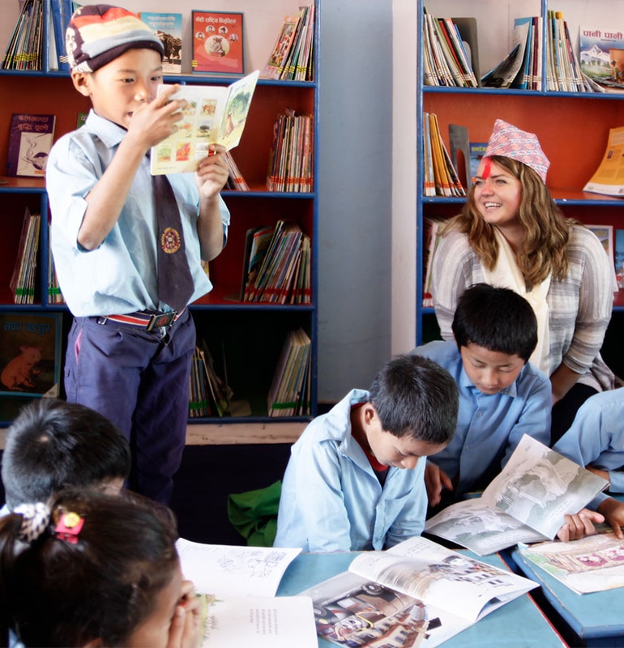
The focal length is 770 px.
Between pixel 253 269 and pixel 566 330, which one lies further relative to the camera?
pixel 253 269

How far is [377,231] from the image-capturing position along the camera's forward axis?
3.63m

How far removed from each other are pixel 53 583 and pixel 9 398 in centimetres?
273

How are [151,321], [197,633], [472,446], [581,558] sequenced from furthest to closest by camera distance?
[472,446], [151,321], [581,558], [197,633]

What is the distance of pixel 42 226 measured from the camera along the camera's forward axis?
3076 mm

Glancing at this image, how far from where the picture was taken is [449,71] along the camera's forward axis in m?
3.17

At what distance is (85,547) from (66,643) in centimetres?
10

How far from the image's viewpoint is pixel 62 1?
116 inches

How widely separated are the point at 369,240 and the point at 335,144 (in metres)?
0.47

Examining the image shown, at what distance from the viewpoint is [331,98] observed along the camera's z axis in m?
3.51

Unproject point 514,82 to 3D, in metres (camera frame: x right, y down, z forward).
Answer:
(0.84, -1.01, 3.23)

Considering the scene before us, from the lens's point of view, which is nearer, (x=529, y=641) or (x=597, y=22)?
(x=529, y=641)

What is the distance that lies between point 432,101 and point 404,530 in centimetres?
231

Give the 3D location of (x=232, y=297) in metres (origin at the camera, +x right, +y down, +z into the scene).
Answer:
(-0.34, -0.11, 3.32)

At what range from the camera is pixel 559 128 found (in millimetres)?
3572

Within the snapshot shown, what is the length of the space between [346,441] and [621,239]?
97.2 inches

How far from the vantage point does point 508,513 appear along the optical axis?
1656 mm

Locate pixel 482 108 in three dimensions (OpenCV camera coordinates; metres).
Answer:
(0.77, -0.98, 3.51)

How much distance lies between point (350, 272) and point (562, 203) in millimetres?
991

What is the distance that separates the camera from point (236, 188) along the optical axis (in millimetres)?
3199

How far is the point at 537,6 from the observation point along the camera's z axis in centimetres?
326

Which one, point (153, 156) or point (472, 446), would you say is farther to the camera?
point (472, 446)

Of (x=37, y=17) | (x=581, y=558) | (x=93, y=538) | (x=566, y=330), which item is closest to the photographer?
(x=93, y=538)
